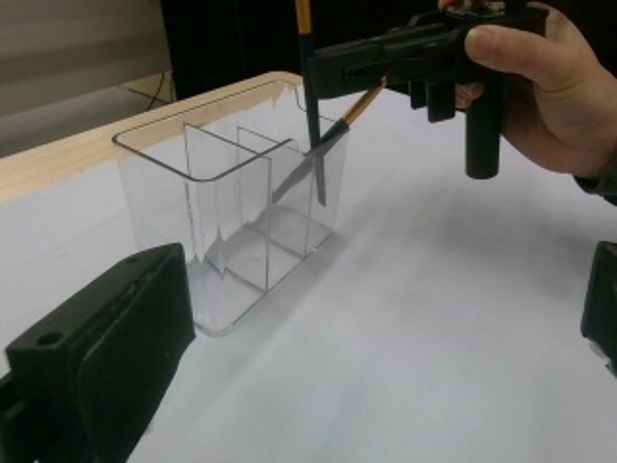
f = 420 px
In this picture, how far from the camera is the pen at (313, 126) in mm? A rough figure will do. 249
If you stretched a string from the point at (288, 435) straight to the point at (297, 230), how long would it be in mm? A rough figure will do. 117
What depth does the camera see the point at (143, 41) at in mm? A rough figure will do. 1379
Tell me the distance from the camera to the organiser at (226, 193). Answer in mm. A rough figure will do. 186
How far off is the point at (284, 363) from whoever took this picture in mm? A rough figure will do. 224
